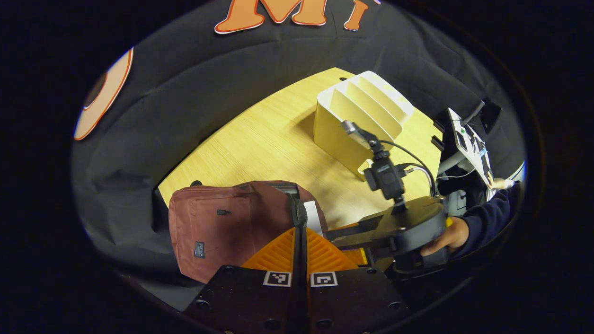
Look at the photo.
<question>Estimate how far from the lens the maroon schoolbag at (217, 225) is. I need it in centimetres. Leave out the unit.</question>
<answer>32.2</answer>
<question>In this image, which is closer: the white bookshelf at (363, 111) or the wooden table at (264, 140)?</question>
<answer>white bookshelf</answer>
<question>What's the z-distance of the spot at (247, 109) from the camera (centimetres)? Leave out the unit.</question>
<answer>59.2</answer>
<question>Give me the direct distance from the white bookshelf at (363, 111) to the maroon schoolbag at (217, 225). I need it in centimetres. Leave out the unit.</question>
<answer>51.3</answer>
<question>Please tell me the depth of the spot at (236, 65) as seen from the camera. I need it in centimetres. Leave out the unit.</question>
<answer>31.2</answer>
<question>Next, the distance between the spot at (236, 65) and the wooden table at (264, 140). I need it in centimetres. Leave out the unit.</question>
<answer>31.3</answer>
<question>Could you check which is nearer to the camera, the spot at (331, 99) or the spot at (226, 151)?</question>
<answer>spot at (331, 99)</answer>
